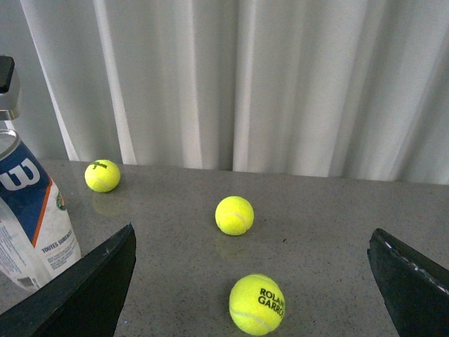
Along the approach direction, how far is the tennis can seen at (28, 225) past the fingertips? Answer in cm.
Roughly 12.8 cm
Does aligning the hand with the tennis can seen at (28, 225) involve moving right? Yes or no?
No
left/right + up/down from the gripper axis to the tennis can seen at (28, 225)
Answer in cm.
Left by 19.7 cm and down by 10.7 cm
